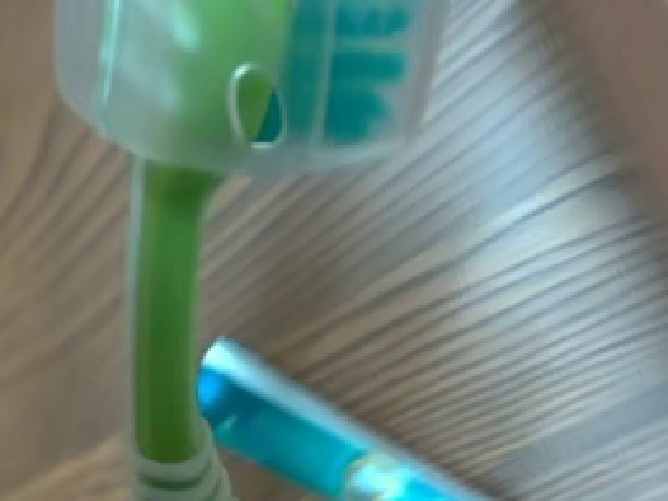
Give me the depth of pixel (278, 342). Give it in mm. The distance between the lens and pixel (278, 342) is 293 mm.
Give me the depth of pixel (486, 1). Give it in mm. The distance between the lens and pixel (486, 1) is 286 mm.
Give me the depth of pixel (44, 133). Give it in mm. The distance between the lens and pixel (44, 133) is 303 mm.
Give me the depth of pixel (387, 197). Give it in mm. The distance between the lens and pixel (387, 197) is 289 mm.
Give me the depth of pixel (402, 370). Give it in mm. The distance between the lens and pixel (402, 370) is 288 mm.
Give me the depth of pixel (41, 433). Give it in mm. The distance between the lens and pixel (41, 433) is 302 mm.
